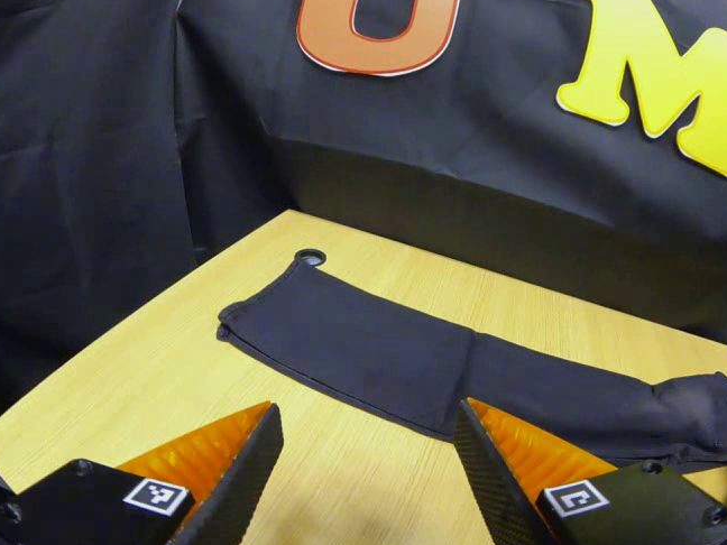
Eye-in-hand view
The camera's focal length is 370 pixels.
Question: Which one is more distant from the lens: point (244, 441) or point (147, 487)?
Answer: point (244, 441)

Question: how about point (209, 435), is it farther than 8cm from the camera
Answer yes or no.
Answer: Yes

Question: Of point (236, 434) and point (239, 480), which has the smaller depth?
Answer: point (239, 480)

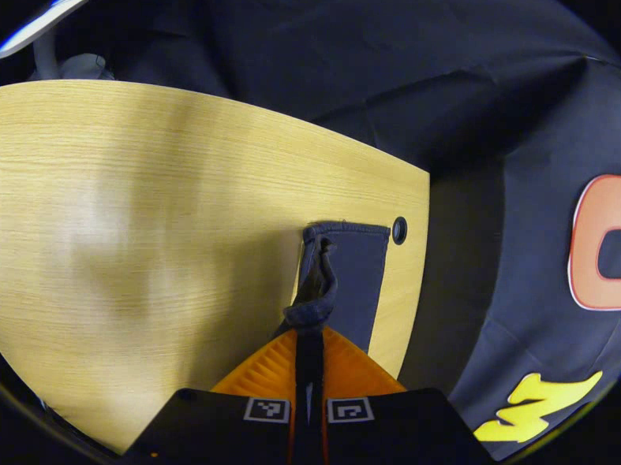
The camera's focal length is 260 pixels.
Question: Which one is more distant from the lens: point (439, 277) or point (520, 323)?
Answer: point (439, 277)

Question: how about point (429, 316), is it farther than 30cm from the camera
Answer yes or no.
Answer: Yes

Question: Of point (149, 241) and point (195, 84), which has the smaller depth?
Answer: point (149, 241)

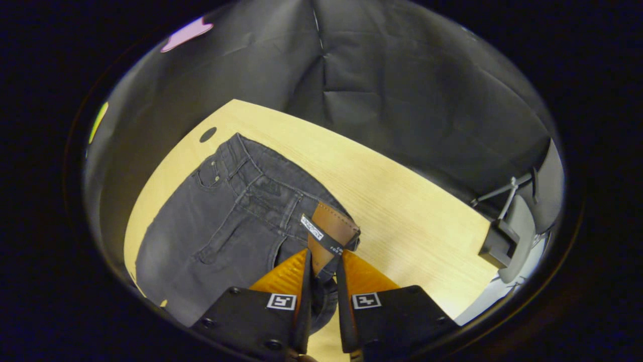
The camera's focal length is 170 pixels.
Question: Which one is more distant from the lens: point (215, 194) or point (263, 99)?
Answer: point (263, 99)

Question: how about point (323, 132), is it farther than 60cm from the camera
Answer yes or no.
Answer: No

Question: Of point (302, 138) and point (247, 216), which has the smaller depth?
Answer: point (247, 216)

